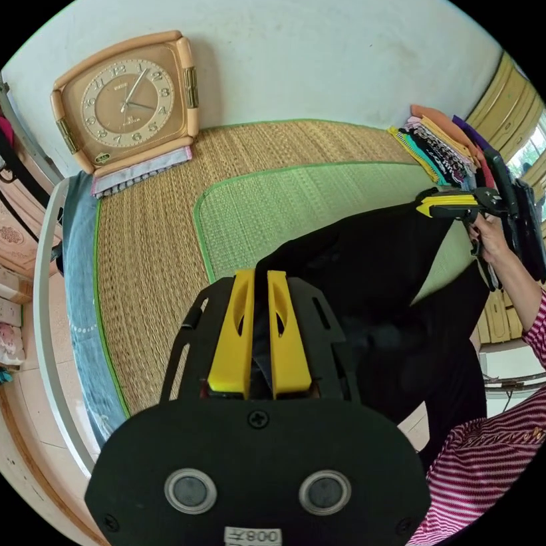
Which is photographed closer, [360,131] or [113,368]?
[113,368]

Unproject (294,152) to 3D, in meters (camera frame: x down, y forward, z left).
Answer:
(-0.337, 0.465, -0.066)

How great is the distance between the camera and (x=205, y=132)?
1.444ft

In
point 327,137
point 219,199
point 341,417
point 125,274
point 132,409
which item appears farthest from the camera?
point 327,137

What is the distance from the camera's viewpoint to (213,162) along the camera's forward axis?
1.338 ft

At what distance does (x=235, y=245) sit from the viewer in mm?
349

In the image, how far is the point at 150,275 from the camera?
0.988 feet

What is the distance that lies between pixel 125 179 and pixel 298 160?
451mm

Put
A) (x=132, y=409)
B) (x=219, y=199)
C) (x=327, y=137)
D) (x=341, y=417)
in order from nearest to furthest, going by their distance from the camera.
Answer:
(x=341, y=417) < (x=132, y=409) < (x=219, y=199) < (x=327, y=137)

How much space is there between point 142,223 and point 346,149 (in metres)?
0.635

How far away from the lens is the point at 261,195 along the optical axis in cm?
39.6

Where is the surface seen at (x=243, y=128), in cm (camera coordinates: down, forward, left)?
(-44.5, 47.1, 8.1)

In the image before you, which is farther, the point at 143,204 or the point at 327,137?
the point at 327,137

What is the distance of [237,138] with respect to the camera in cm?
44.9

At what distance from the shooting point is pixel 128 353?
24.8cm

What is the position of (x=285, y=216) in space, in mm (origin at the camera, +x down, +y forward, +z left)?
(-120, 390, -28)

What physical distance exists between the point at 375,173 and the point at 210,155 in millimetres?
501

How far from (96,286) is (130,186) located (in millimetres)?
256

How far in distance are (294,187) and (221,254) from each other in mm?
239

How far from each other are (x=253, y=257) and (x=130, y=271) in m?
0.243

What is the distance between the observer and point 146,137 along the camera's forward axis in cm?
33.8

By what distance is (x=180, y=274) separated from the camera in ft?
1.027
